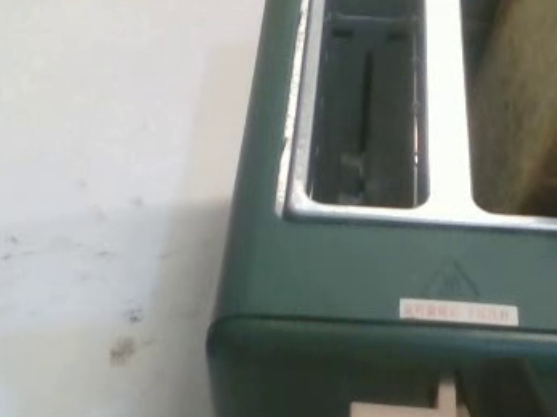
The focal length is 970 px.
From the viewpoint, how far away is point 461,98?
30.6 centimetres

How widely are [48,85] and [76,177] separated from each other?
81 mm

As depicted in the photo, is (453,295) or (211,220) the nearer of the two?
(453,295)

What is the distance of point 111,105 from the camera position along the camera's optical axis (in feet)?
1.828

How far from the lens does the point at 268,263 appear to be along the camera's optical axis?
0.848 feet

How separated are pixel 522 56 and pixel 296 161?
0.086 metres

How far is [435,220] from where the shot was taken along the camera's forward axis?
10.58 inches

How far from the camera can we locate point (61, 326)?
1.457 feet

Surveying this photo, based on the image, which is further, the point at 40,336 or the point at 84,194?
the point at 84,194

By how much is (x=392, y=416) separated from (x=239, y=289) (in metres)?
0.051

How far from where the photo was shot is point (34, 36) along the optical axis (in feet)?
1.981

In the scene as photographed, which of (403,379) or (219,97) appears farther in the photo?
(219,97)

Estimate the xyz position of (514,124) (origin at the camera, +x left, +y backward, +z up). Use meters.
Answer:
(-0.076, -0.312, 0.027)

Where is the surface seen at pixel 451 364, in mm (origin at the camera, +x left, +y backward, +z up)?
(-44, -245, -40)

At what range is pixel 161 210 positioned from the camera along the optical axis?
0.497 m

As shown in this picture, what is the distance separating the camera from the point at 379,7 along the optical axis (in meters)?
0.380

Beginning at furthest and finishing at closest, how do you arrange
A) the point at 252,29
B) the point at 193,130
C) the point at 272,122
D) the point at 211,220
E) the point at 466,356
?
the point at 252,29 > the point at 193,130 > the point at 211,220 > the point at 272,122 > the point at 466,356

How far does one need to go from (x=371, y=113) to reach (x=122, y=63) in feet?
0.753

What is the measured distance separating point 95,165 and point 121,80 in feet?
0.241

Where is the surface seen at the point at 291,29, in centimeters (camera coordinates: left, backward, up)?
(-0.5, -33.9, 6.2)

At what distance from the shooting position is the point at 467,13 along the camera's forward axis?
0.365m

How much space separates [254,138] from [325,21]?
73 millimetres

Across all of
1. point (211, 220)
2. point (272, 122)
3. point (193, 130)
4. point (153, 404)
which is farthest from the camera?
point (193, 130)
